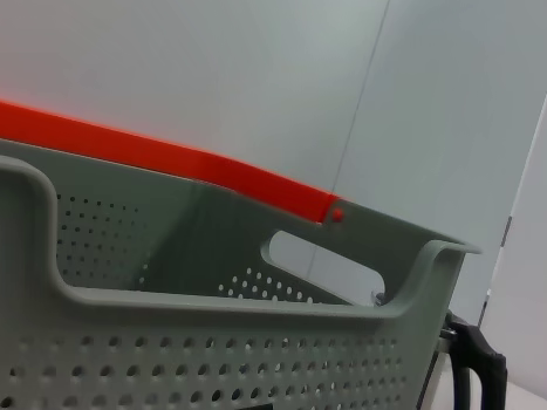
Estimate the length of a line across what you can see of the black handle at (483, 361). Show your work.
Actual size ≈ 4.1 cm
Opposite edges: (451, 363), (505, 361)
Size in pixels = √((505 − 451)² + (363 − 361)²) = 54 px
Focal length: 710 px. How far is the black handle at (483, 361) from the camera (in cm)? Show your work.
Distance from the camera = focal length × actual size / size in pixels = 710 × 4.1 / 54 = 53.9 cm
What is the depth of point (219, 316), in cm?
26.5
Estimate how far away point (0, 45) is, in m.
0.447
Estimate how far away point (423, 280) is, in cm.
34.5
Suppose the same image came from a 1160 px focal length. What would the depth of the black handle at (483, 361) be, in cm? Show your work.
Distance from the camera = focal length × actual size / size in pixels = 1160 × 4.1 / 54 = 88.1 cm
